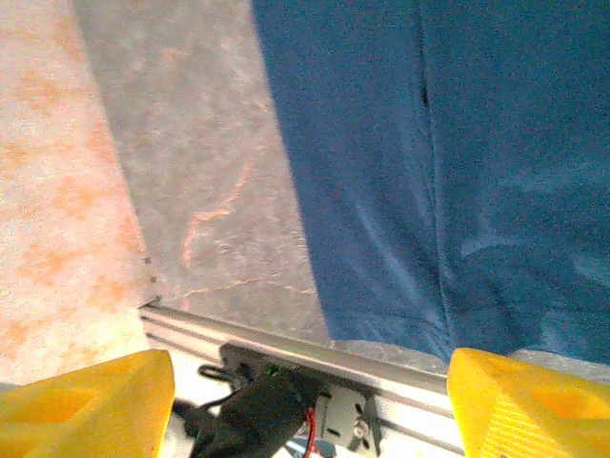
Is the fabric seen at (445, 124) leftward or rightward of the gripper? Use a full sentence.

To reach the fabric seen at (445, 124), the hand has to go right.

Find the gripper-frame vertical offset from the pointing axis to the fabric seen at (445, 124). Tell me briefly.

The gripper should go 0.035 m up.

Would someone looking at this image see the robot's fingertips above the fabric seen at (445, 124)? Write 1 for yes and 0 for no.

0.

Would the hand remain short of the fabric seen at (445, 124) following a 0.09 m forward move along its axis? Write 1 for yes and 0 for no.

1

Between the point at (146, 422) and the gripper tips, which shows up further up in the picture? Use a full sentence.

In the picture, the gripper tips appear further up.

